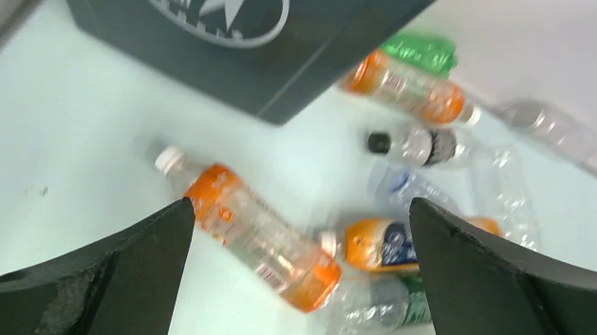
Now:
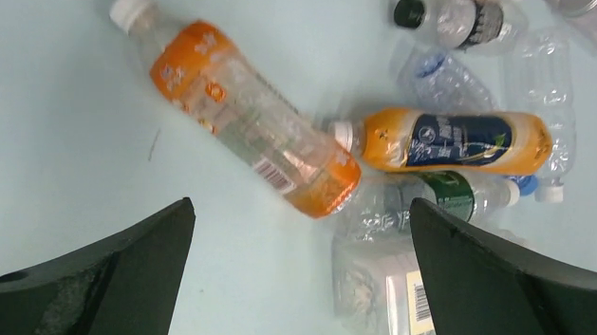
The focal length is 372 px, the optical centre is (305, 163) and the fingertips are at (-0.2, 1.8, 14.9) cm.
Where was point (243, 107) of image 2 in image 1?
[246, 225]
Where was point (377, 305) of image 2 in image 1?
out of view
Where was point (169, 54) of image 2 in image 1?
[194, 189]
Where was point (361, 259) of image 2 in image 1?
out of view
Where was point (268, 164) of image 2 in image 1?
[266, 268]
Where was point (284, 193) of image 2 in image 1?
[279, 291]
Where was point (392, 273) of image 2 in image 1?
out of view
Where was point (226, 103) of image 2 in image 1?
[233, 223]
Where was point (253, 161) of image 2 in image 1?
[255, 266]
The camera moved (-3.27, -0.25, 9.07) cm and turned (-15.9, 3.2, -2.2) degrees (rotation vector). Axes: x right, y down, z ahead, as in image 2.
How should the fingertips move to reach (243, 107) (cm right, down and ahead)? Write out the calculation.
Match in image 1: (246, 225)
Lens distortion: small
Corrected for the turn = (246, 225) rotated by (15.9, -3.2, 2.2) degrees = (224, 118)
Parallax in x = 224 − 243 = -19 px
Pixels from centre = 224 − 305 = -81 px
Depth = (focal length × move right − pixels from centre × move ahead) ÷ parallax = (372 × (-3.27) − (-81) × 9.07) ÷ (-19) = (-1216.44 − (-734.67)) ÷ (-19) = -481.77 ÷ (-19) = 25.4 cm
Right of the camera = (x − centre x) × depth ÷ focal length = (243 − 305) × 25.4 ÷ 372 = -4.2 cm
Down from the camera = (y − centre y) × depth ÷ focal length = (107 − 163) × 25.4 ÷ 372 = -3.8 cm
From the fingertips = (right, down, depth) − fingertips = (-4.2, -3.8, 25.4) − (-0.2, 1.8, 14.9) = (-4.0, -5.6, 10.5) cm
Between the fingers? no
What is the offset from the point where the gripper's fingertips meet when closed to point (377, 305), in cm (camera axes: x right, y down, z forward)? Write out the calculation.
Match in image 1: out of view, so can't triangulate
Depth by eye ≈ 29.8 cm
Right of the camera = (x − centre x) × depth ÷ focal length = (377 − 305) × 29.8 ÷ 372 = 5.8 cm
Down from the camera = (y − centre y) × depth ÷ focal length = (305 − 163) × 29.8 ÷ 372 = 11.4 cm
From the fingertips = (right, down, depth) − fingertips = (5.8, 11.4, 29.8) − (-0.2, 1.8, 14.9) = (6.0, 9.6, 14.9) cm
Between the fingers? no
